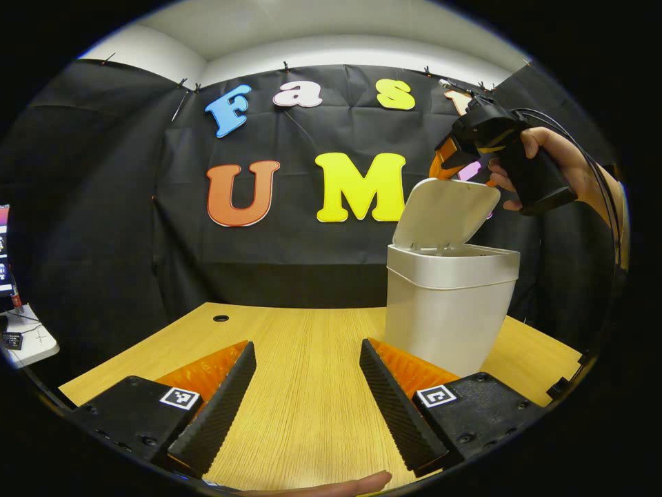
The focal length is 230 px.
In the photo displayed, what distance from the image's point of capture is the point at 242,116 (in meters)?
0.813

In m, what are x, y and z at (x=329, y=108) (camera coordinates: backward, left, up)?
(-0.843, -0.011, 0.752)

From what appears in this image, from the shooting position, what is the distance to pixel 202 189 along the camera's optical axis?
0.805 metres

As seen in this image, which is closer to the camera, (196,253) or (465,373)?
(465,373)

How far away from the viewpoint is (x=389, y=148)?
34.00 inches

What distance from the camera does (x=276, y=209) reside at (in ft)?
2.753

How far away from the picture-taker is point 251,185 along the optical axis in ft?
2.755

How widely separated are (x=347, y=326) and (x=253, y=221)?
0.566 meters

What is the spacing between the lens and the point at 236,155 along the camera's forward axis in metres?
0.828

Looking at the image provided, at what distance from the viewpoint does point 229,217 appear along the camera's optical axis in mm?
822

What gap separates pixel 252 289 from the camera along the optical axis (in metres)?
0.816

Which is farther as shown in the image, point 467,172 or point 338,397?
point 467,172

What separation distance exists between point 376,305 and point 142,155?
124.7 cm

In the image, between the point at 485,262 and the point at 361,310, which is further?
the point at 361,310

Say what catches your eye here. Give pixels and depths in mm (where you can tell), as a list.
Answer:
- white bin (448, 317): 269 mm
- white side desk (26, 334)
- wooden table (299, 345): 508 mm

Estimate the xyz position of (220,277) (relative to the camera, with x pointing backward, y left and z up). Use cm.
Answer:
(-81.3, 45.1, -13.2)

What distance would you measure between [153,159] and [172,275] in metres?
0.631

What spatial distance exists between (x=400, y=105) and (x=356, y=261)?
926 millimetres
